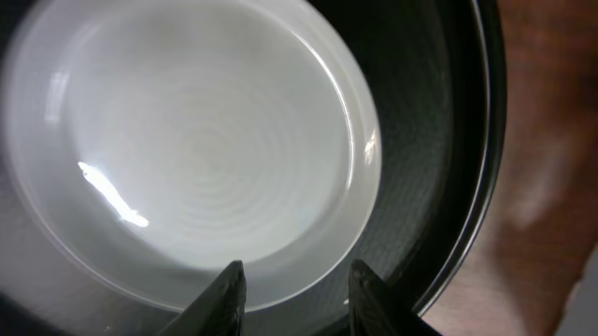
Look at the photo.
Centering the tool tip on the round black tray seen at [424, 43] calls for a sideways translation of 0.06 m right.
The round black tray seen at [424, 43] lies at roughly 0.15 m from the camera.
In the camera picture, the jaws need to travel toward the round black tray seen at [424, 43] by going up.
